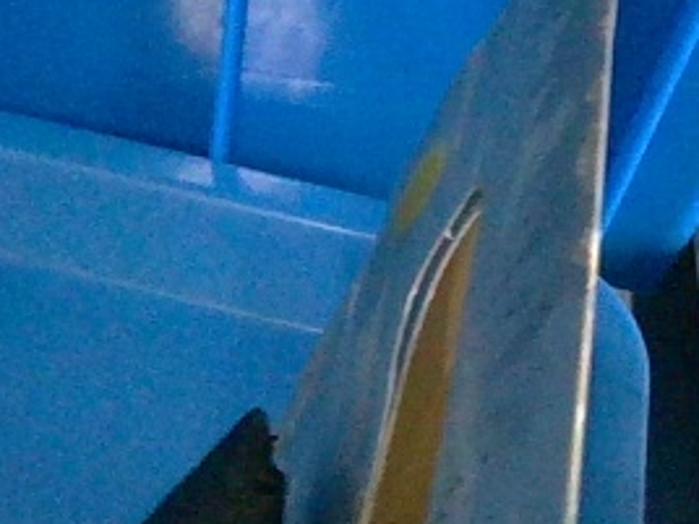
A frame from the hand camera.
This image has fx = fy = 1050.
Prompt: Depth check: which is nearer the camera, the spot at pixel (157, 134) or the spot at pixel (502, 293)? Answer in a sentence.
Response: Comparing the spot at pixel (157, 134) and the spot at pixel (502, 293), the smaller distance from the camera belongs to the spot at pixel (502, 293).

Prompt: The spot at pixel (502, 293) and the spot at pixel (139, 233): distance? A rough figure will do. Answer in a sentence.
Response: The spot at pixel (502, 293) and the spot at pixel (139, 233) are 0.19m apart.

Prompt: In this picture, how far from the camera is the spot at pixel (627, 514)? A rough figure will do. Answer in a sentence.
Response: From where the picture was taken, the spot at pixel (627, 514) is about 0.22m away.

Prompt: Depth to the spot at pixel (139, 233), please. A rough figure will do. Answer in a sentence.
Response: Seen from the camera, the spot at pixel (139, 233) lies at a depth of 0.27m.

Prompt: Out of the spot at pixel (648, 74) and the spot at pixel (152, 189), which one is the farther away? Answer in a sentence.
Response: Measured from the camera, the farther of the spot at pixel (648, 74) and the spot at pixel (152, 189) is the spot at pixel (152, 189).

